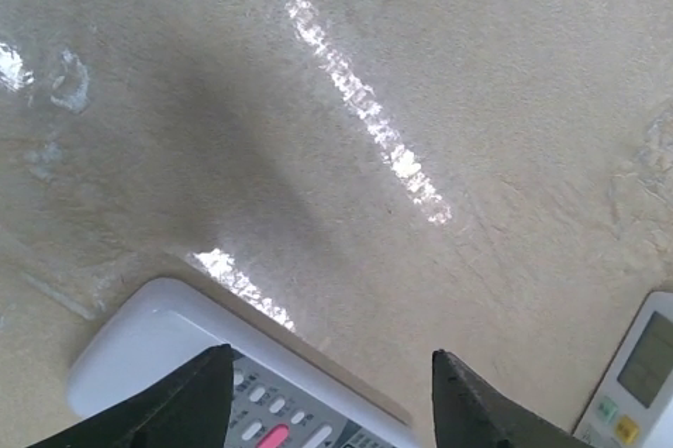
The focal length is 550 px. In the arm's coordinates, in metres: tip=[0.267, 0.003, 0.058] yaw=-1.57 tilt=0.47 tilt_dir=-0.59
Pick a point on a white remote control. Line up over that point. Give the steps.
White remote control: at (669, 362)
Spot straight below the gripper: (297, 281)
Offset right in the picture ≈ 0.151 m
Offset up in the picture ≈ -0.046 m
Picture right, in the arm's axes = (cos(yaw), sin(yaw)) = (cos(-1.57), sin(-1.57)) = (0.001, -1.000)
Picture up, in the arm's axes = (-sin(yaw), cos(yaw)) = (1.000, 0.001)
Move = offset right × picture right + offset up × picture up = 0.151 × (0.001, -1.000) + (-0.046) × (1.000, 0.001) = (-0.046, -0.151) m
Target = tip + move = (0.267, 0.003) + (-0.046, -0.151) = (0.221, -0.148) m
Length of the move = √((-0.046)² + (-0.151)²) = 0.158 m
Lined up to begin with (within 0.02 m)? 0.158 ≥ 0.02, so no
